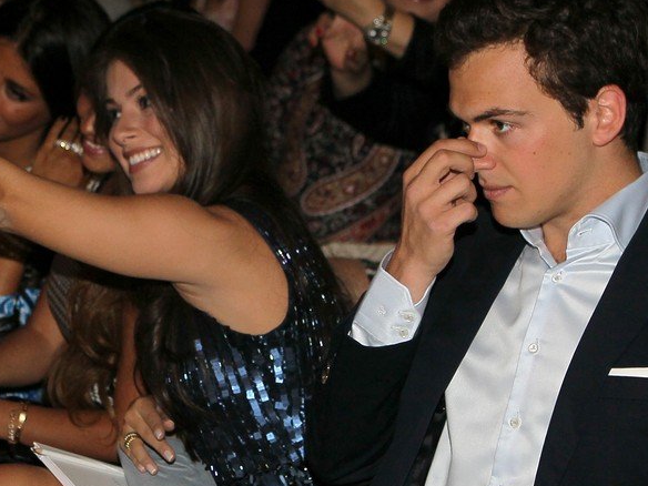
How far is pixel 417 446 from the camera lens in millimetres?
2230

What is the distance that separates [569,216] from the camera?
221 centimetres

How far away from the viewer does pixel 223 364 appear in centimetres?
241

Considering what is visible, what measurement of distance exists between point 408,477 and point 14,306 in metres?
1.20

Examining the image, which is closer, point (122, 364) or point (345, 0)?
point (122, 364)

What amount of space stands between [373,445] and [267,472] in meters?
0.23

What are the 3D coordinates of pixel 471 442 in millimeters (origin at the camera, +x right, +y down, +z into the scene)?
(204, 277, 2189)

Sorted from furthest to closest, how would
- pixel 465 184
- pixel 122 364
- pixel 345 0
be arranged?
pixel 345 0
pixel 122 364
pixel 465 184

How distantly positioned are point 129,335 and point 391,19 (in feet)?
3.54

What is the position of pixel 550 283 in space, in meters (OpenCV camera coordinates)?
(0.31, 0.06, 2.20)

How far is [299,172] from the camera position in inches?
152

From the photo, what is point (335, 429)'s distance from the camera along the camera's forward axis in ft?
7.40

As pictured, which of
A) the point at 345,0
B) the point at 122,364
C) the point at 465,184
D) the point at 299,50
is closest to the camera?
the point at 465,184

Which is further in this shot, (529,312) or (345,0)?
(345,0)

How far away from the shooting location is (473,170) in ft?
7.11

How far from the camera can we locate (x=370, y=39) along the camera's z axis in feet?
11.1

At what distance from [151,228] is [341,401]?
0.37m

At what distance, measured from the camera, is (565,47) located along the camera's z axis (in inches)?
85.2

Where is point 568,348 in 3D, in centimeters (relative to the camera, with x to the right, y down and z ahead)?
(33, 14, 216)

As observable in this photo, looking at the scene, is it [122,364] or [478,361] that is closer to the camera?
[478,361]

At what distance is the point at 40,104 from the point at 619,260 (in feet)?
4.92

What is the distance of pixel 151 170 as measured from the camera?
8.35ft

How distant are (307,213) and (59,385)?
1093 millimetres
